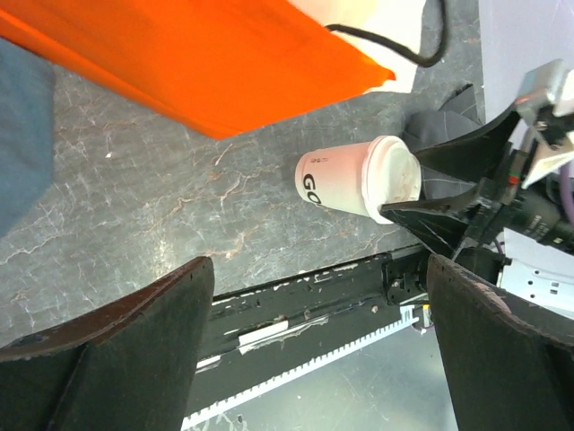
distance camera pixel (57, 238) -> It's 14.4 inches away.
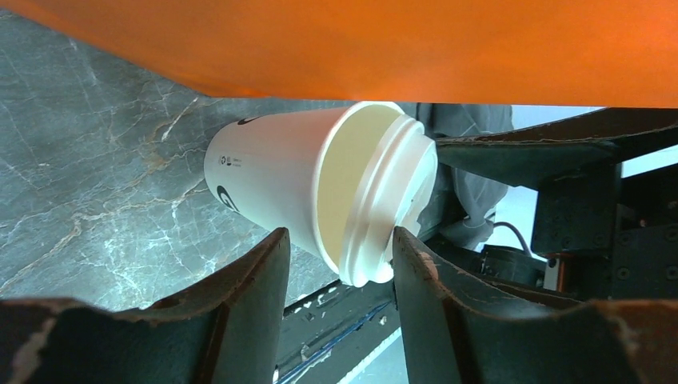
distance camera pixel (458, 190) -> It's 17.3 inches away.
